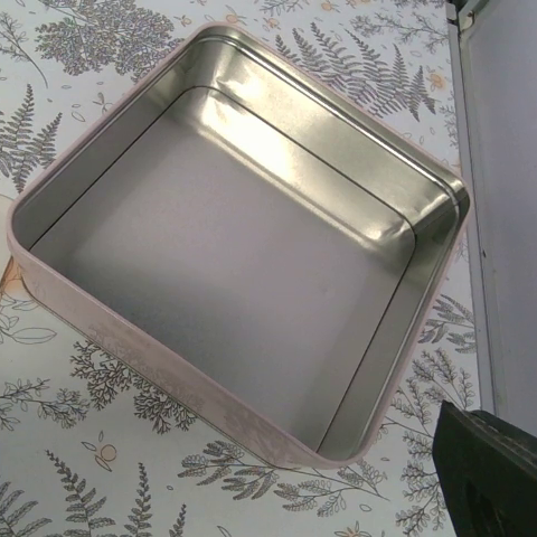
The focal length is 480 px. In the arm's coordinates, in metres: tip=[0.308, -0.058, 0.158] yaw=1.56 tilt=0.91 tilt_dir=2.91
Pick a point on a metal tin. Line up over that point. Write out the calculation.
Metal tin: pixel (235, 232)
Where the gripper would land: (144, 474)
Error right in the picture ~ 0.045 m
Error up in the picture ~ 0.134 m
Picture right, in the arm's axes = (cos(yaw), sin(yaw)) = (cos(1.56), sin(1.56)) = (0.011, 1.000)
Picture up, in the arm's axes = (-sin(yaw), cos(yaw)) = (-1.000, 0.011)
Move = error right * picture right + error up * picture up = 0.045 * (0.011, 1.000) + 0.134 * (-1.000, 0.011) = (-0.134, 0.046) m
New position = tip + move = (0.308, -0.058) + (-0.134, 0.046) = (0.174, -0.012) m
Length of the move = sqrt((-0.134)**2 + 0.046**2) = 0.142 m
Lined up before moving (within 0.02 m)? 0.142 >= 0.02, so no
